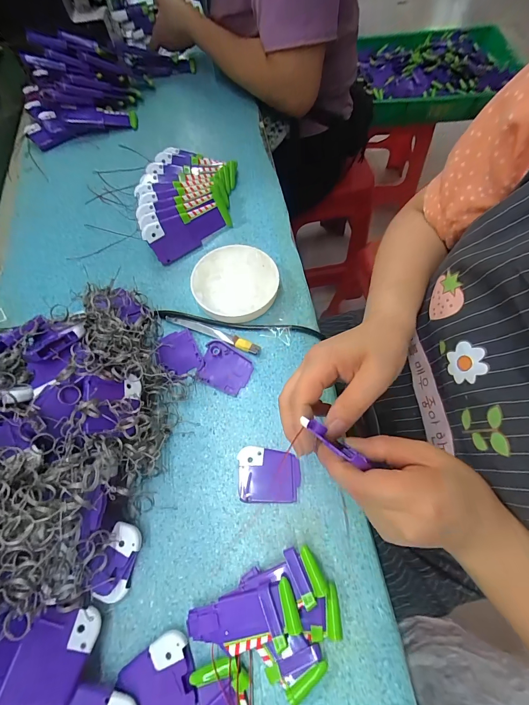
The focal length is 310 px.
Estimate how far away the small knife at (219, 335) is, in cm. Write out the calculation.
Edges: (167, 316), (260, 351)
Physical size across the line of sight ≈ 12.0 cm
Apparent size = √((260 − 167)² + (351 − 316)²) = 99 px
Depth = focal length × physical size ÷ apparent size = 310 × 12.0 ÷ 99 = 37.6 cm
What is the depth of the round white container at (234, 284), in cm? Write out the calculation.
Edges: (190, 283), (279, 283)
Physical size across the line of sight ≈ 11.3 cm
Apparent size = 279 − 190 = 89 px
Depth = focal length × physical size ÷ apparent size = 310 × 11.3 ÷ 89 = 39.4 cm
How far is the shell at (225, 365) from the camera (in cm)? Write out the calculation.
Edges: (203, 357), (249, 381)
Physical size across the line of sight ≈ 6.0 cm
Apparent size = √((249 − 203)² + (381 − 357)²) = 52 px
Depth = focal length × physical size ÷ apparent size = 310 × 6.0 ÷ 52 = 35.8 cm
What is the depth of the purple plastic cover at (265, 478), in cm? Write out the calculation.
Edges: (238, 475), (300, 475)
Physical size across the line of sight ≈ 6.3 cm
Apparent size = 300 − 238 = 62 px
Depth = focal length × physical size ÷ apparent size = 310 × 6.3 ÷ 62 = 31.5 cm
